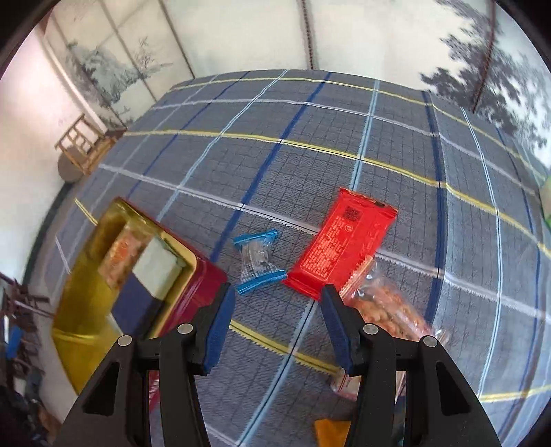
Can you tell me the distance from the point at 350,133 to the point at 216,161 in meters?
0.186

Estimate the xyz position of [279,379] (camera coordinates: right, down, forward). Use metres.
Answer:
(0.003, 0.118, 0.142)

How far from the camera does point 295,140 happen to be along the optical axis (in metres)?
0.258

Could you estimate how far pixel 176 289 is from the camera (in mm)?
192

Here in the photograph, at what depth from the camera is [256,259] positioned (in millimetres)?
178

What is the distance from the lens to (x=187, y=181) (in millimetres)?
260

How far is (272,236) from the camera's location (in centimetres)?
19.6

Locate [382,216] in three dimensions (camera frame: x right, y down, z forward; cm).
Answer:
(9.8, -1.6, 17.8)

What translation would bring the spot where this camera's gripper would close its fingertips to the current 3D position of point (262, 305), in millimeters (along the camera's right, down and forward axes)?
(-13, 25, 44)

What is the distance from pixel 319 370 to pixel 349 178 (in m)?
0.190

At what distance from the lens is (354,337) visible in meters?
0.074

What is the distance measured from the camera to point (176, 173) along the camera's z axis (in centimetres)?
27.3

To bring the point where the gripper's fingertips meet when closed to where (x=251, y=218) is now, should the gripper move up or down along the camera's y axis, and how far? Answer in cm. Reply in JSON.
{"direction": "up", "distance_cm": 5.2}

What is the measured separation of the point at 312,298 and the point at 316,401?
0.298 feet

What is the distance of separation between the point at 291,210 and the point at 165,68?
101.0cm

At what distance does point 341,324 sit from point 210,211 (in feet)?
0.620

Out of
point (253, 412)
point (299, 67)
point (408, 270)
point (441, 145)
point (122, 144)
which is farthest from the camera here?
point (299, 67)

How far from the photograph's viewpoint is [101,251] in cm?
20.8

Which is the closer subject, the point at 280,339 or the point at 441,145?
the point at 280,339

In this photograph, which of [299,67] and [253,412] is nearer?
[253,412]

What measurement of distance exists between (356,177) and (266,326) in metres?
0.177

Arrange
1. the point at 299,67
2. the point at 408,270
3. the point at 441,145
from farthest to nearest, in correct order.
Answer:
the point at 299,67, the point at 441,145, the point at 408,270

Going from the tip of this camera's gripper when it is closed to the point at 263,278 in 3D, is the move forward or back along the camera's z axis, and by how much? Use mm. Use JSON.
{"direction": "forward", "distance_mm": 39}

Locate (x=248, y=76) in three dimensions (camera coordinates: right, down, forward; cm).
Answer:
(-6.7, -37.8, 40.6)

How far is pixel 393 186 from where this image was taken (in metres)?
0.203

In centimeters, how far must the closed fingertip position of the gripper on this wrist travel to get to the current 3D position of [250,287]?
4.4

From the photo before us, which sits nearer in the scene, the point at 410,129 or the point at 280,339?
the point at 280,339
